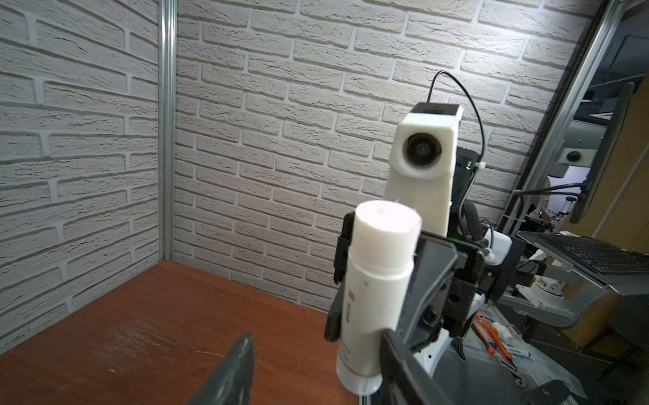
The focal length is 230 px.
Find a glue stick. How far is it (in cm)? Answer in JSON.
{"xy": [386, 231], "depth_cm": 7.4}
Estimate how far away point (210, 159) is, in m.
0.703
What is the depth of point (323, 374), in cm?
53.5
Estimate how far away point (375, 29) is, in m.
0.533
